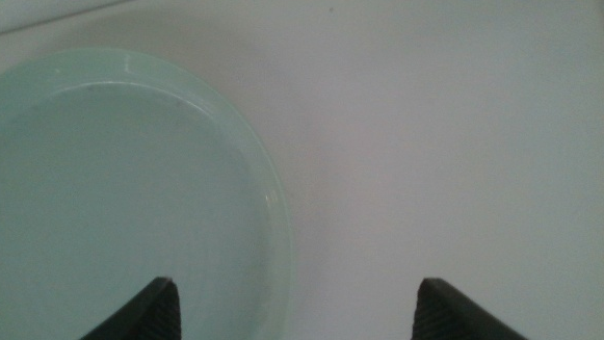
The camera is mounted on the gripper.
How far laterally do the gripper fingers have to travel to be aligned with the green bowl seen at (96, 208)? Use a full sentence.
The left/right displacement of the green bowl seen at (96, 208) relative to the tool tip is 8.8 cm to the left.
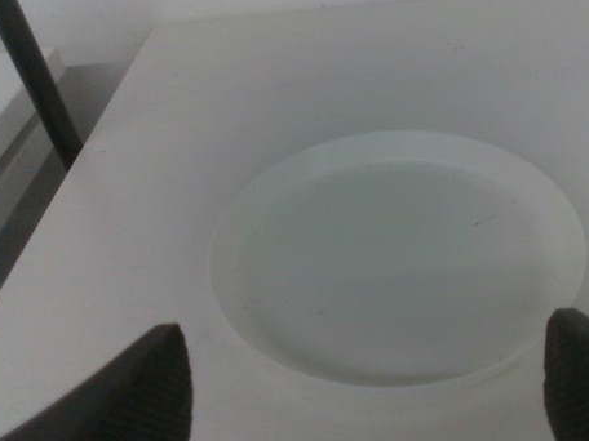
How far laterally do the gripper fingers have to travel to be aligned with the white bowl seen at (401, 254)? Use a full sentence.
The left/right displacement of the white bowl seen at (401, 254) relative to the tool tip is 2.1 cm to the right.
